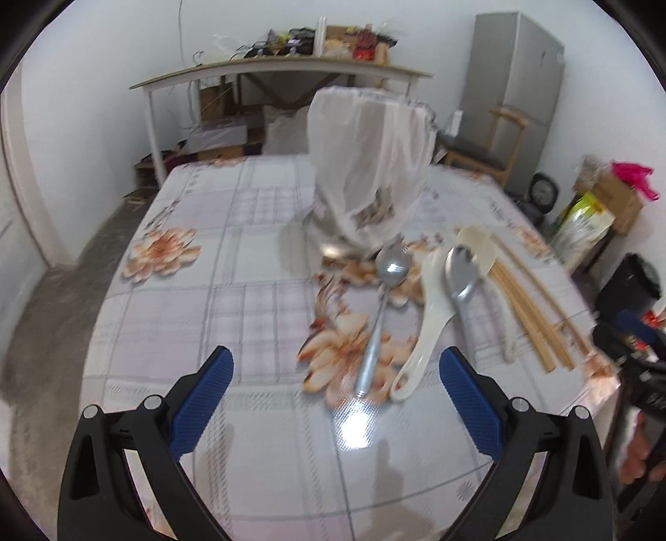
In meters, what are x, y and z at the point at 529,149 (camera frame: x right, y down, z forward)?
(1.632, -1.089, 1.449)

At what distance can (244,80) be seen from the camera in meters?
1.46

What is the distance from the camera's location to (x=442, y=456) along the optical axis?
0.14 metres

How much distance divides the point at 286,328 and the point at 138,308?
15.7 centimetres

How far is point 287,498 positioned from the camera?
115mm

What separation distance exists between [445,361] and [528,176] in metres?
2.48

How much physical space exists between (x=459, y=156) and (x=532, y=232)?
80.7cm

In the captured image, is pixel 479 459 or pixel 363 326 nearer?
pixel 479 459

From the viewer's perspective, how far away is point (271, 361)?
18.6cm

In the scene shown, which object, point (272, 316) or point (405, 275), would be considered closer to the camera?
point (272, 316)

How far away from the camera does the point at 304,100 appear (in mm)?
1496

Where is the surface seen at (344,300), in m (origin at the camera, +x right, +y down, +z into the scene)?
(0.010, 0.018, 0.235)

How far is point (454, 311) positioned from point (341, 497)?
19.3cm

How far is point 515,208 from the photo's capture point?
454 millimetres

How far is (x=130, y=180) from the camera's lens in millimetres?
1243

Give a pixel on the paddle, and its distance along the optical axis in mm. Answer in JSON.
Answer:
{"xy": [425, 321], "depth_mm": 204}

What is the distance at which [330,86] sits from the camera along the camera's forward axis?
1458 mm

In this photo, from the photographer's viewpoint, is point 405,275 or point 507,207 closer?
point 405,275
